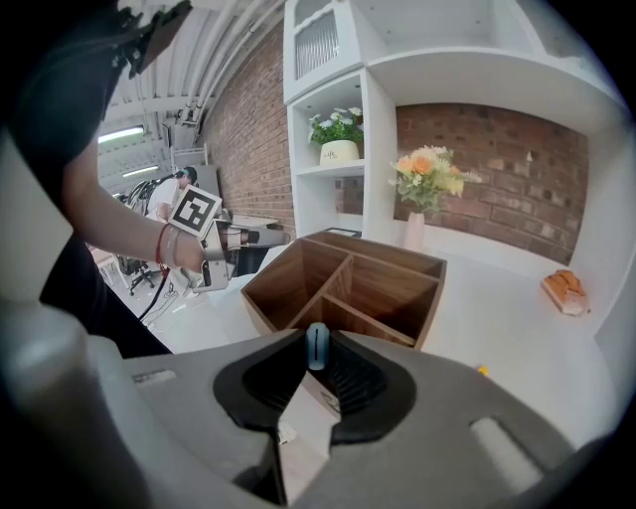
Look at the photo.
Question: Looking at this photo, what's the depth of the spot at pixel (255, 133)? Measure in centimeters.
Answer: Its depth is about 100.5 centimeters.

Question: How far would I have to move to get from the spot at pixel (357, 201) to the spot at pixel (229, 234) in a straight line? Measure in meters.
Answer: roughly 0.617 meters

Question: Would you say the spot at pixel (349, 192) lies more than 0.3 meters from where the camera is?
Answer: yes

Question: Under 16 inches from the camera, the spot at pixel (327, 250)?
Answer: yes

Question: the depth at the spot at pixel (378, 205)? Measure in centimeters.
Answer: Depth: 38.2 centimeters.

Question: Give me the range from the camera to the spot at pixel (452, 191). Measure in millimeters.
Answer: Roughly 279 millimeters from the viewpoint.

